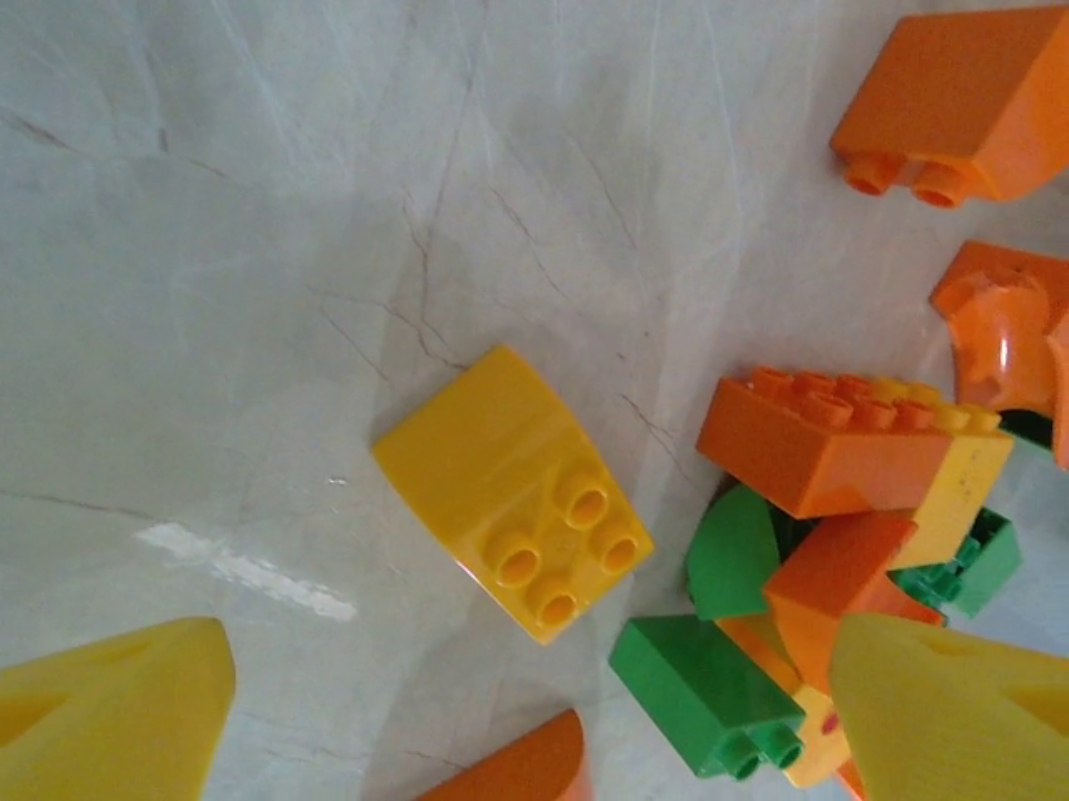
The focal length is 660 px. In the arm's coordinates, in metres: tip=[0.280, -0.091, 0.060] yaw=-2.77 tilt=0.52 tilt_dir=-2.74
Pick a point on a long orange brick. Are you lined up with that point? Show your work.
Long orange brick: at (807, 438)
Where the gripper would land: (458, 556)
Error right in the picture ≈ 0.073 m
Error up in the picture ≈ 0.008 m
Picture right, in the arm's axes = (cos(yaw), sin(yaw)) = (cos(-2.77), sin(-2.77)) = (-0.932, -0.363)
Picture up, in the arm's axes = (-sin(yaw), cos(yaw)) = (0.363, -0.932)
Move = error right × picture right + error up × picture up = 0.073 × (-0.932, -0.363) + 0.008 × (0.363, -0.932) = (-0.065, -0.034) m
Goal = tip + move = (0.280, -0.091) + (-0.065, -0.034) = (0.215, -0.125) m
Distance to move = √((-0.065)² + (-0.034)²) = 0.073 m
Lined up (within 0.02 m)? 0.073 ≥ 0.02, so no
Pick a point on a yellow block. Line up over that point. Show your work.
Yellow block: at (495, 466)
Where the gripper would land: (458, 556)
Error right in the picture ≈ 0.009 m
Error up in the picture ≈ 0.014 m
Picture right, in the arm's axes = (cos(yaw), sin(yaw)) = (cos(-2.77), sin(-2.77)) = (-0.932, -0.363)
Picture up, in the arm's axes = (-sin(yaw), cos(yaw)) = (0.363, -0.932)
Move = error right × picture right + error up × picture up = 0.009 × (-0.932, -0.363) + 0.014 × (0.363, -0.932) = (-0.003, -0.016) m
Goal = tip + move = (0.280, -0.091) + (-0.003, -0.016) = (0.277, -0.107) m
Distance to move = √((-0.003)² + (-0.016)²) = 0.016 m
Lined up already (within 0.02 m)? 0.016 < 0.02, so yes
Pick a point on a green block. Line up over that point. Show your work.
Green block: at (722, 713)
Where the gripper would land: (458, 556)
Error right in the picture ≈ 0.057 m
Error up in the picture ≈ -0.058 m
Picture right, in the arm's axes = (cos(yaw), sin(yaw)) = (cos(-2.77), sin(-2.77)) = (-0.932, -0.363)
Picture up, in the arm's axes = (-sin(yaw), cos(yaw)) = (0.363, -0.932)
Move = error right × picture right + error up × picture up = 0.057 × (-0.932, -0.363) + (-0.058) × (0.363, -0.932) = (-0.074, 0.033) m
Goal = tip + move = (0.280, -0.091) + (-0.074, 0.033) = (0.206, -0.058) m
Distance to move = √((-0.074)² + 0.033²) = 0.081 m
Lined up already (within 0.02 m)? 0.081 ≥ 0.02, so no
